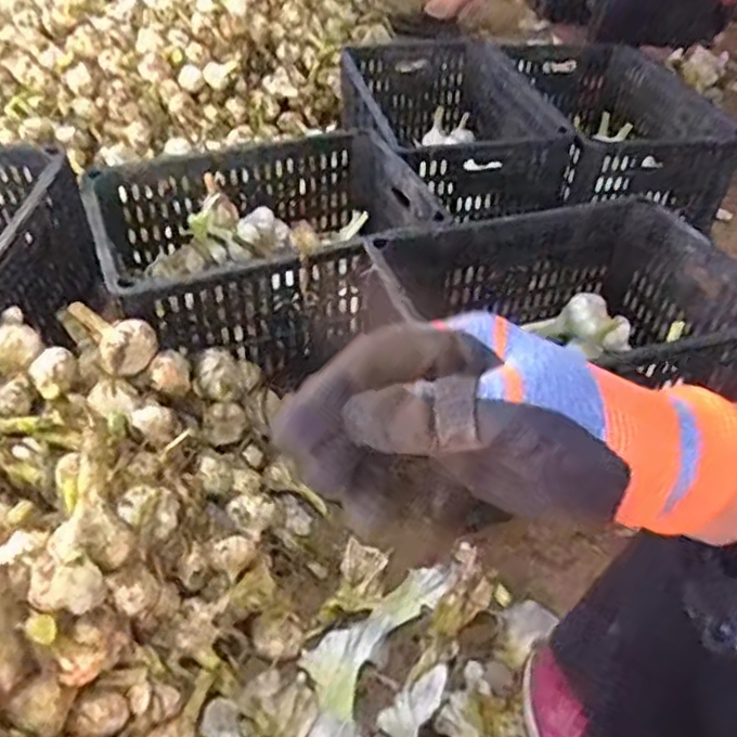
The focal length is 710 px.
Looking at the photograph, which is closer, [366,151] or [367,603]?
[367,603]

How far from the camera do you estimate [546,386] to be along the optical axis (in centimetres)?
25.0

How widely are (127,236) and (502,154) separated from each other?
1.806ft

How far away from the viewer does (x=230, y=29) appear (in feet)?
4.134

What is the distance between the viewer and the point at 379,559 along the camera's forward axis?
2.582ft

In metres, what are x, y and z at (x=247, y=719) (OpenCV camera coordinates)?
(-0.117, 0.340, 0.692)

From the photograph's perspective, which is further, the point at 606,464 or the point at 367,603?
the point at 367,603

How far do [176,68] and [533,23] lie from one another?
797mm

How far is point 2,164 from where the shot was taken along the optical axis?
3.061 ft

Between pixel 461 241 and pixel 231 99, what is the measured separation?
623 mm

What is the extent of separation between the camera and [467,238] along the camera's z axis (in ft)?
2.821

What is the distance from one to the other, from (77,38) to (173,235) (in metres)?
0.480

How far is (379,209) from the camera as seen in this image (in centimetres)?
107.6

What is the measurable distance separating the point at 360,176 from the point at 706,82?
74.0cm

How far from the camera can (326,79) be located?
132.5cm

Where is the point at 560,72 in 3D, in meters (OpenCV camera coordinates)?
(0.326, -0.502, 1.209)

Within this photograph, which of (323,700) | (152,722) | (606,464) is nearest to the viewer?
(606,464)

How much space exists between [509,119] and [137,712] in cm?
94.9

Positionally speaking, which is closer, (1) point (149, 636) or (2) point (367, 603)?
(1) point (149, 636)

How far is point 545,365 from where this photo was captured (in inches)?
10.15

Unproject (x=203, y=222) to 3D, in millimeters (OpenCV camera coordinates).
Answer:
(-223, -197, 964)

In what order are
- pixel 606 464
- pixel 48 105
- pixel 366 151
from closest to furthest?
1. pixel 606 464
2. pixel 366 151
3. pixel 48 105

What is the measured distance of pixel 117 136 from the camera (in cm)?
120.8
